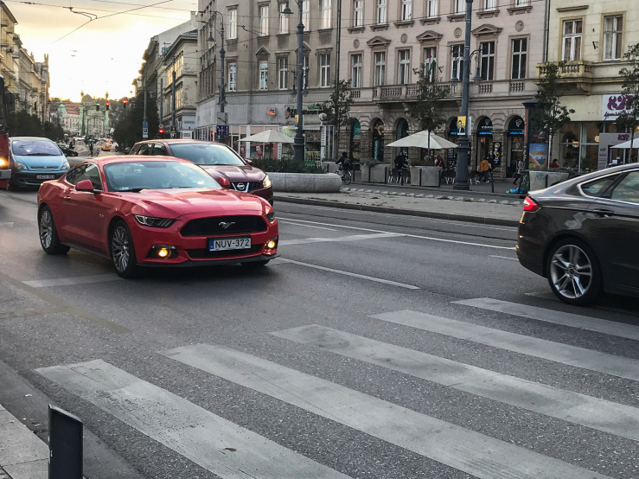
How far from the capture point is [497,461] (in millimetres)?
4458

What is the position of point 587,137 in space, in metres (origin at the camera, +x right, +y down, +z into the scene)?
(12.38, -4.74, 40.74)

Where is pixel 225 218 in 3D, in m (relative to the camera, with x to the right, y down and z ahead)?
(-1.06, -0.24, 10.30)

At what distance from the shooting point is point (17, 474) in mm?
4289

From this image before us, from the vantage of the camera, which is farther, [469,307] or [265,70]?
[265,70]

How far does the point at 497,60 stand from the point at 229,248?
37656mm

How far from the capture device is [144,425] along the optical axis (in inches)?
205

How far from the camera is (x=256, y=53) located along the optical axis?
63.2m

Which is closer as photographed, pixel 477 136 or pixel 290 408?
pixel 290 408

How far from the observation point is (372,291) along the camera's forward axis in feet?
30.9

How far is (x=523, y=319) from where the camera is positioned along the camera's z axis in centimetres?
793

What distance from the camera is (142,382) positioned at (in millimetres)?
6093

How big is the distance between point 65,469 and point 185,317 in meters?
5.73

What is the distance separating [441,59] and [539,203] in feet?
133

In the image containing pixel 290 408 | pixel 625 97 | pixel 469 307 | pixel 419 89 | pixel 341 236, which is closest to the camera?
pixel 290 408

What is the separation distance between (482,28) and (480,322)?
40.5m

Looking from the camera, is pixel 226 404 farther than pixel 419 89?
No

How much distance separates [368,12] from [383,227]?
3900cm

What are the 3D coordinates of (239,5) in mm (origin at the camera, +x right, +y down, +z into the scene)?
(-5738, -16790, 64587)

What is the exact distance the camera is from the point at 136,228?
10180mm

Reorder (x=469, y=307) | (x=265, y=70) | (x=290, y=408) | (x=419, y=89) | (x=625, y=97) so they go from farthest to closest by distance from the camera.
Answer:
(x=265, y=70)
(x=419, y=89)
(x=625, y=97)
(x=469, y=307)
(x=290, y=408)

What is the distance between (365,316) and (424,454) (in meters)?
3.54

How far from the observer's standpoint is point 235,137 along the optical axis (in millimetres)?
66250
